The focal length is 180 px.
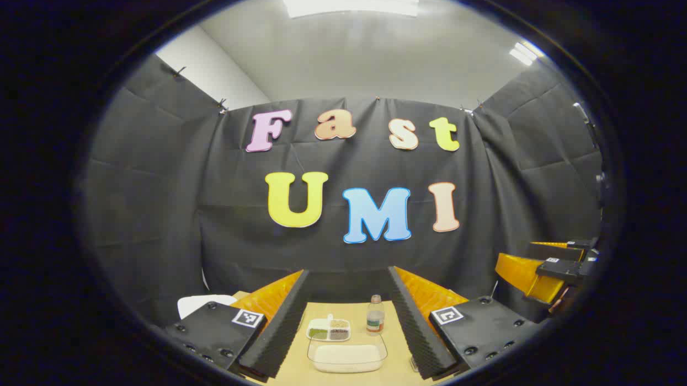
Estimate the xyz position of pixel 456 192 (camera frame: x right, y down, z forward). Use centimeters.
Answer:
(65.8, -0.2, 87.4)

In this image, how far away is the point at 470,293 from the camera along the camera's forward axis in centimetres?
59.8

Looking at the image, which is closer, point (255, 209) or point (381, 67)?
point (255, 209)

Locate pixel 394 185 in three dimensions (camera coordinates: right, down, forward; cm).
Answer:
(27.9, -4.9, 92.8)

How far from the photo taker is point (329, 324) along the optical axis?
558 millimetres

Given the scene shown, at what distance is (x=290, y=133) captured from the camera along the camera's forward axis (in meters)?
1.00

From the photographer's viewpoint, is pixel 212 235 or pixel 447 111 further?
pixel 447 111

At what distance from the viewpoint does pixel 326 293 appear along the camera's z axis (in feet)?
2.76

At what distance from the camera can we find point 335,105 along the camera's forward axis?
102.2 centimetres

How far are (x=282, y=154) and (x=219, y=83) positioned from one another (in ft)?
5.00

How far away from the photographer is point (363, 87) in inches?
80.19

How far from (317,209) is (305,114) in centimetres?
69.2

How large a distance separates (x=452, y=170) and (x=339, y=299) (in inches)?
42.45

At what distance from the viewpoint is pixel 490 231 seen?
659mm

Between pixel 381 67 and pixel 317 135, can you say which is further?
pixel 381 67

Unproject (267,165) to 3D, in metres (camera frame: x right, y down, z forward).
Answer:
(-0.445, -0.183, 0.958)

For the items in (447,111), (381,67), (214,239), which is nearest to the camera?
(214,239)

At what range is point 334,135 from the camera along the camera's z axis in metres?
0.98

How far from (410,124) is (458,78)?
1706mm

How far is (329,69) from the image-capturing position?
5.626 ft

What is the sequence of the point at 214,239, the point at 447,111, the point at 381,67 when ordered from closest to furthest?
the point at 214,239, the point at 447,111, the point at 381,67

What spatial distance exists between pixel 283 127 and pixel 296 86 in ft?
5.47

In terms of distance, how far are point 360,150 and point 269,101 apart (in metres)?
2.35
